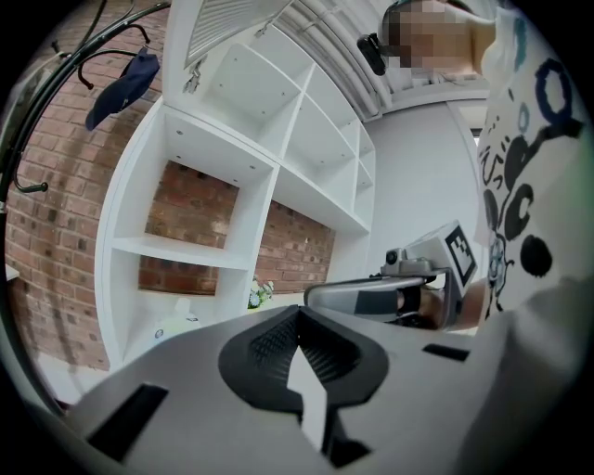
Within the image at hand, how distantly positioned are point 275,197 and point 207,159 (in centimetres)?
30.2

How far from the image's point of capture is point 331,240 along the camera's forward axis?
3.525 ft

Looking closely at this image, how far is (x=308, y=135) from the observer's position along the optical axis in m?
0.569

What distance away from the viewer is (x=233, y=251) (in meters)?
0.381

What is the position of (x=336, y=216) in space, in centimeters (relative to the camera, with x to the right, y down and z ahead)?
(19.0, -9.7, 65.0)

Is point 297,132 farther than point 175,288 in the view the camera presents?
Yes

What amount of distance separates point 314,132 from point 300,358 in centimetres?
86.1

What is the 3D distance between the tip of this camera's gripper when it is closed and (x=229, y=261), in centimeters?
21.0

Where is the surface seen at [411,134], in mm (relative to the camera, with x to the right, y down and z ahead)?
(1116, -1002, 945)

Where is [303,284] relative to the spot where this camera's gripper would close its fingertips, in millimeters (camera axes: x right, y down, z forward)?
(40, 258, 779)

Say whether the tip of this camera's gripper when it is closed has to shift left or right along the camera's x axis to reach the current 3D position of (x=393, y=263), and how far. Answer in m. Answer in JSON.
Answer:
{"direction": "right", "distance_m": 0.115}

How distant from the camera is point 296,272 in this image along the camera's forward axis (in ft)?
2.733

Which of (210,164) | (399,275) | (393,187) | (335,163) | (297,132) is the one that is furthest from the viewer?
(393,187)

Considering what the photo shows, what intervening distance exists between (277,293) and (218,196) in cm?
57.3

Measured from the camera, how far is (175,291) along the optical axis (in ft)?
1.340

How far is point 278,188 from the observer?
0.476m

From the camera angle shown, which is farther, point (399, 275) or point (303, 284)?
point (303, 284)

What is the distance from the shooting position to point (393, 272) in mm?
151

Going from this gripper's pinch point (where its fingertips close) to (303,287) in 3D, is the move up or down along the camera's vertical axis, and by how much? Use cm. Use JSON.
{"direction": "down", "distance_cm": 27.6}

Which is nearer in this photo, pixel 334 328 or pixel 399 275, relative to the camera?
pixel 334 328

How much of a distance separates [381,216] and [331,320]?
123.1 cm

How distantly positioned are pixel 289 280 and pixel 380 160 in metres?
1.373

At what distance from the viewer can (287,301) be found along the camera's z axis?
0.686 metres

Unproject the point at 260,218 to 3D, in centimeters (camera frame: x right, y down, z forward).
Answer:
(-8.1, -4.1, 30.5)

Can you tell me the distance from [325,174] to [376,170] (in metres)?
0.793

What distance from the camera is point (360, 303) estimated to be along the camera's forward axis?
0.103 metres

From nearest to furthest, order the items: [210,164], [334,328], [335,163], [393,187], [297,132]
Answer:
[334,328] → [210,164] → [297,132] → [335,163] → [393,187]
